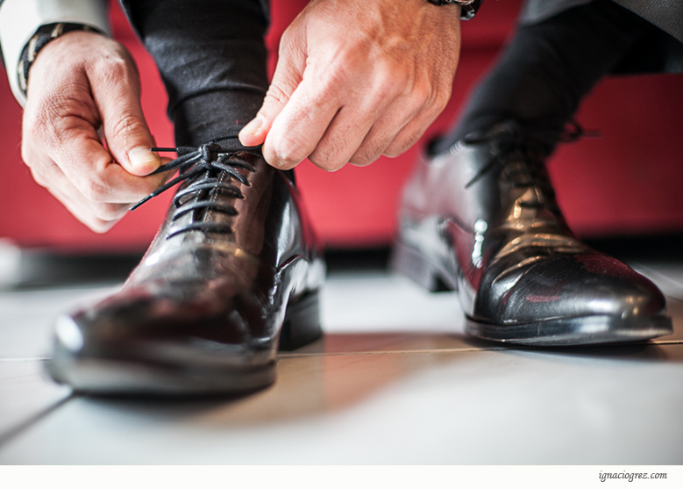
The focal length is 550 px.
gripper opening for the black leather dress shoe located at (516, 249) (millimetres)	111
